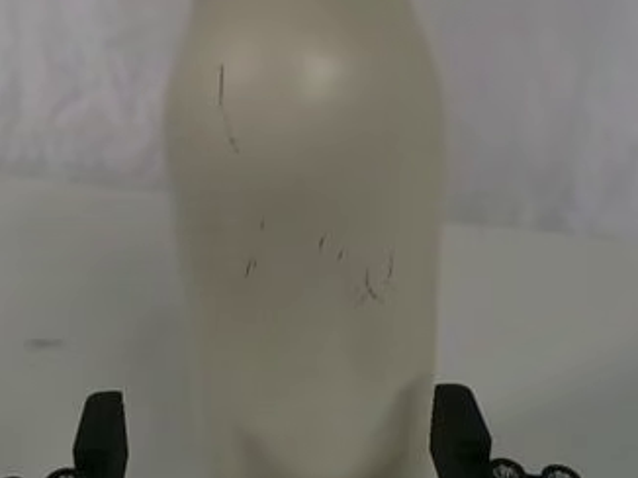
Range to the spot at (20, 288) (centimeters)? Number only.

41.0

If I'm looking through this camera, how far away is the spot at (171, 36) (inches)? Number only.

20.4

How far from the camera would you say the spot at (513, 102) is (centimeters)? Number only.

48.6

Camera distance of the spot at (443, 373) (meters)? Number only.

0.353

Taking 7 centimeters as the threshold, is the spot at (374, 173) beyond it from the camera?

Yes

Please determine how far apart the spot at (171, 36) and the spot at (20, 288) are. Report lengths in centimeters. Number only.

20.8

